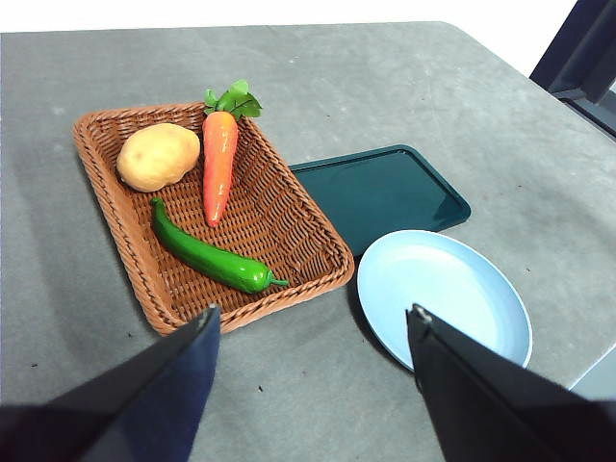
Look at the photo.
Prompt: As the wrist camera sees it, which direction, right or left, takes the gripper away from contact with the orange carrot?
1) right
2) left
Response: 1

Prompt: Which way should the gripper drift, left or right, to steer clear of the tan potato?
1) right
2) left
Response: 1

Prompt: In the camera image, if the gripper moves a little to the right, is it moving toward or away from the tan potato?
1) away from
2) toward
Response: 1

